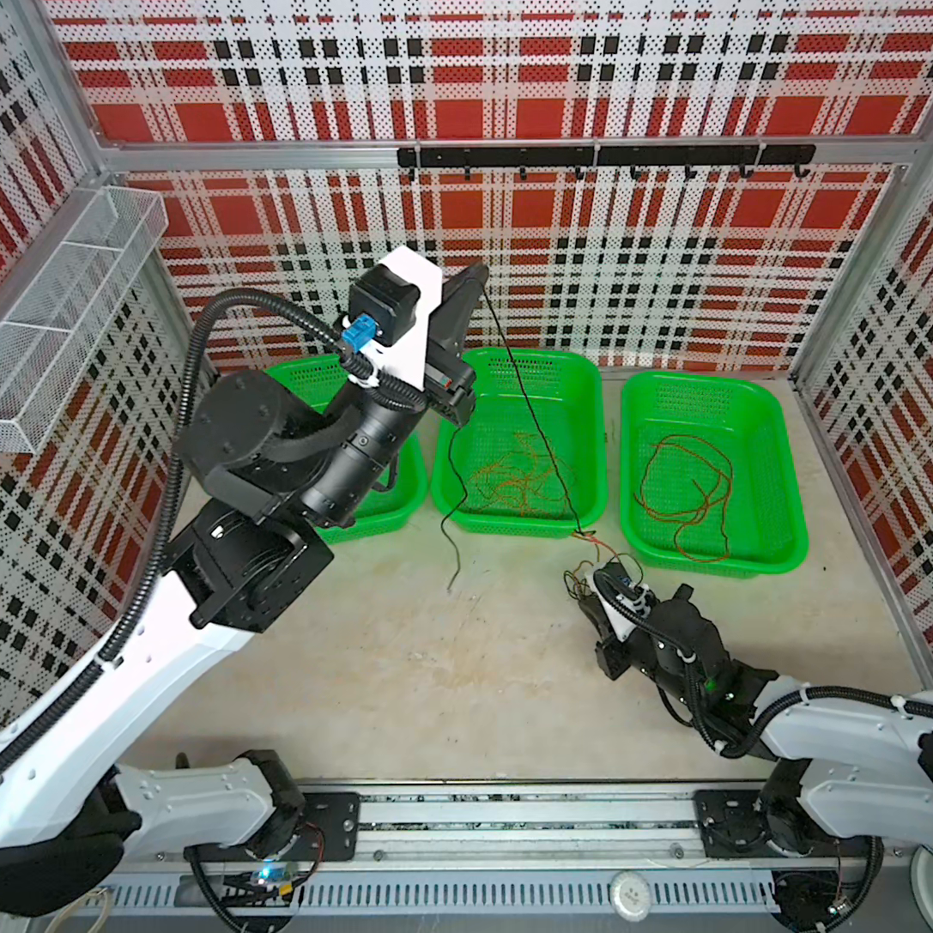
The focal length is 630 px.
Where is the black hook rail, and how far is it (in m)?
(469, 160), 0.897 m
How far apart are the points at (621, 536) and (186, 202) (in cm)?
84.3
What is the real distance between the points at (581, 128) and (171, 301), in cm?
74.2
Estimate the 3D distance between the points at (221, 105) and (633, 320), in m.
0.774
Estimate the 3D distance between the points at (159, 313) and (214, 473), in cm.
91.1
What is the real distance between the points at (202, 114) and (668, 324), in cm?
85.4
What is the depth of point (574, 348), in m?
1.267
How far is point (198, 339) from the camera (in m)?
0.402
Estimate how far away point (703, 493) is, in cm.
105.0
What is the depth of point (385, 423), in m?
0.410
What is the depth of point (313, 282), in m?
1.116
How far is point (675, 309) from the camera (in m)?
1.180
